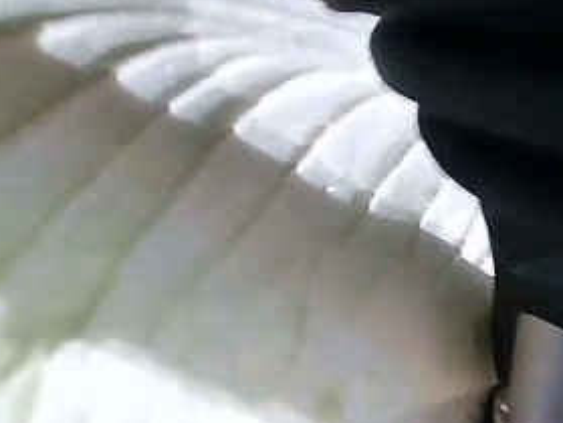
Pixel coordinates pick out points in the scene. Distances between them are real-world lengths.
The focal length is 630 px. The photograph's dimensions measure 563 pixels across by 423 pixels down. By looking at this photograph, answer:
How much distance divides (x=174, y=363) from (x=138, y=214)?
19mm

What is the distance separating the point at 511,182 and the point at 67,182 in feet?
0.157

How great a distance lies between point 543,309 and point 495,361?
1.6 cm

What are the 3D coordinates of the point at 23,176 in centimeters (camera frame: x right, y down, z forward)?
(-2.9, -0.4, 6.9)

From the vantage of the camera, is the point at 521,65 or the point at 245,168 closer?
the point at 521,65

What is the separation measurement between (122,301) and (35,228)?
0.013 metres

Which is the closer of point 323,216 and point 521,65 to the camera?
point 521,65

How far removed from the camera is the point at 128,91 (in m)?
0.082

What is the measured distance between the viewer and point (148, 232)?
75mm

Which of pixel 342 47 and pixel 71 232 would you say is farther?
pixel 342 47

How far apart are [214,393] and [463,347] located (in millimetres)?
41

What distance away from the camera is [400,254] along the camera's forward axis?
0.317ft

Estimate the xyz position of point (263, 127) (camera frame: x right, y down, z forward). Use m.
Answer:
(-0.003, -0.012, 0.092)

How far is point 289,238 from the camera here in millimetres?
86

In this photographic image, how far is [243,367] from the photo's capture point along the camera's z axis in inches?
2.98

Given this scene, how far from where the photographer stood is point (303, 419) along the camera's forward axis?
0.259 ft

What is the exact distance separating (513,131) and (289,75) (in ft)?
0.139

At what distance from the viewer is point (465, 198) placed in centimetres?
10.6

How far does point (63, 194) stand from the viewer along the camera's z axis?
0.232 ft

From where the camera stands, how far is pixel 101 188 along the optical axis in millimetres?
74

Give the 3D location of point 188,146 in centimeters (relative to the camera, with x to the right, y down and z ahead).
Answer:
(-1.2, -0.9, 8.3)
